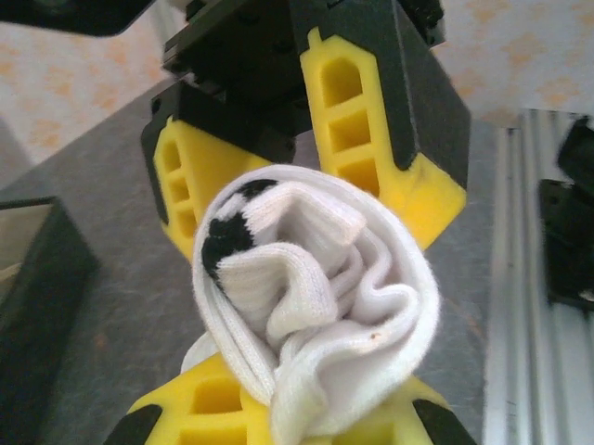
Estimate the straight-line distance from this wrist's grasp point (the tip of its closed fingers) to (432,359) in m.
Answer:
0.29

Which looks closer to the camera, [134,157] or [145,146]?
[145,146]

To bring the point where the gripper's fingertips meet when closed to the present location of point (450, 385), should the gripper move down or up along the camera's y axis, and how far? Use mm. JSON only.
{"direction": "down", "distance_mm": 107}

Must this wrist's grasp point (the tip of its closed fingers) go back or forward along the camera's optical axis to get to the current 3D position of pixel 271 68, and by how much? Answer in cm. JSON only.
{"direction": "forward", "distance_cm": 3.5}

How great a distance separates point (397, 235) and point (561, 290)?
40.1cm

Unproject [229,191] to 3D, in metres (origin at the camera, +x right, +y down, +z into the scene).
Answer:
(-0.012, -0.006, 0.069)

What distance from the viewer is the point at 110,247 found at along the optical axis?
46.3 centimetres

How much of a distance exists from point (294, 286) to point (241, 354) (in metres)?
0.02

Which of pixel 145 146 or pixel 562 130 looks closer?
pixel 145 146

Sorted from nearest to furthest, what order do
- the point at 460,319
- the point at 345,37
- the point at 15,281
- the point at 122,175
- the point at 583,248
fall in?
the point at 345,37, the point at 15,281, the point at 460,319, the point at 583,248, the point at 122,175

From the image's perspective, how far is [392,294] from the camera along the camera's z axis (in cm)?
5.9

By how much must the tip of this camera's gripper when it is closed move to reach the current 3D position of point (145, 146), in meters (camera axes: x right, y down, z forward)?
(-0.056, -0.063, 0.042)

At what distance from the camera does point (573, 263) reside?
0.39m

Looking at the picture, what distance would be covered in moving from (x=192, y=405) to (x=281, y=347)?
0.059 feet

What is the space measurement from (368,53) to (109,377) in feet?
1.22

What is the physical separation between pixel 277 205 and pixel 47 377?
0.37 m

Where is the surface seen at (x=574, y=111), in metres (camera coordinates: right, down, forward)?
(0.477, -0.190, 0.613)

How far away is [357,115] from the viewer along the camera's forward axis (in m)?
0.08

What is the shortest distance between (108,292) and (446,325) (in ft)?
1.20

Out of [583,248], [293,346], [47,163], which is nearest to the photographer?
[293,346]

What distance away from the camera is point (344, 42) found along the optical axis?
0.08 m

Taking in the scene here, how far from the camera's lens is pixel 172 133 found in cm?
12.4

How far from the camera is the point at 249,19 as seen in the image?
4.26 inches

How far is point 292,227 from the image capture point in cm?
6.9

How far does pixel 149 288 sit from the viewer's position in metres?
0.41

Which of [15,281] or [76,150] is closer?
[15,281]

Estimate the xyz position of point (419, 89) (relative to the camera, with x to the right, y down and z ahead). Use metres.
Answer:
(0.028, -0.030, 0.080)
